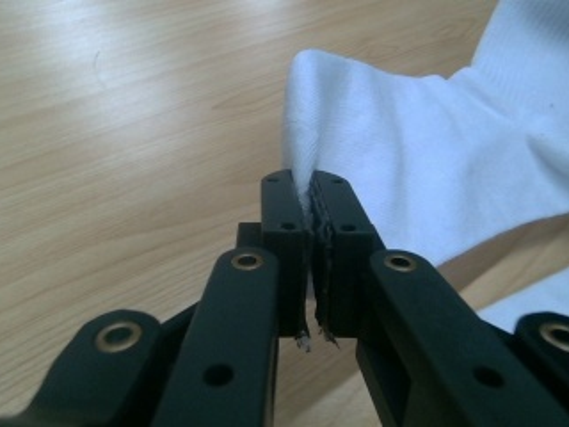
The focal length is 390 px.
| distance between the surface at 475,274 and the surface at 196,25 | 9.8 inches |
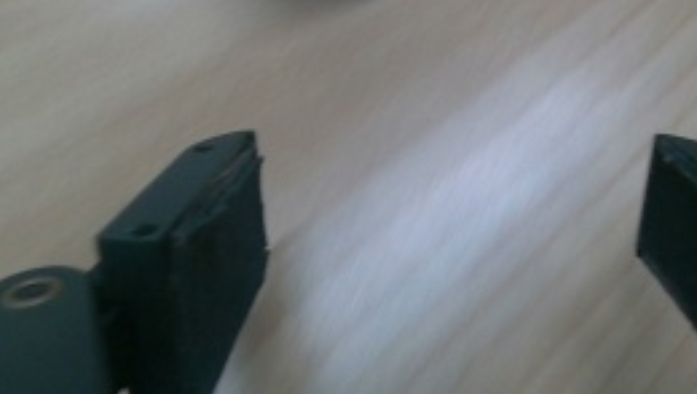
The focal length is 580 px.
| distance between the surface at 296,285 and the surface at 687,202 | 2.9 inches |
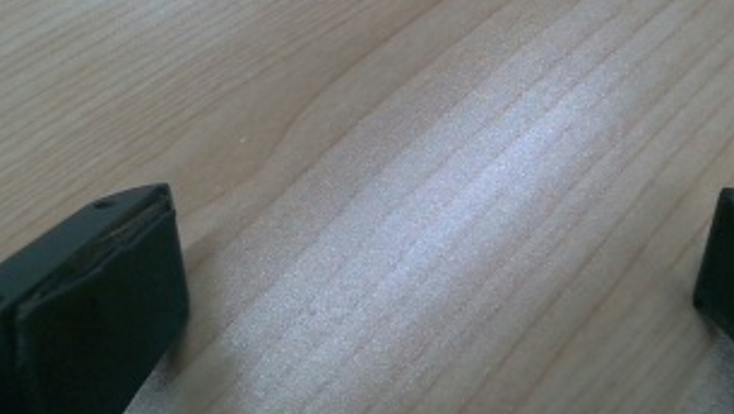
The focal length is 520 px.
| distance between the surface at 513,107 and the surface at 412,280 | 1.8 inches |
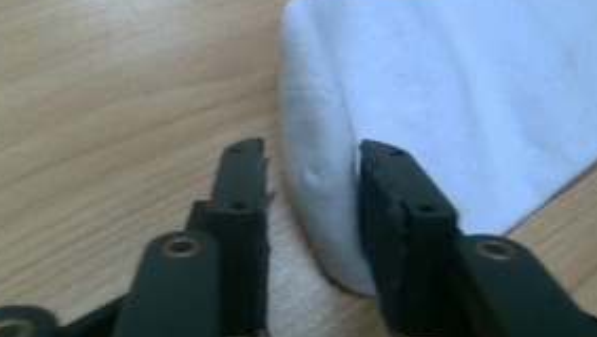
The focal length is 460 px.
| distance between the surface at 570,188 and the surface at 505,304 | 3.1 inches |
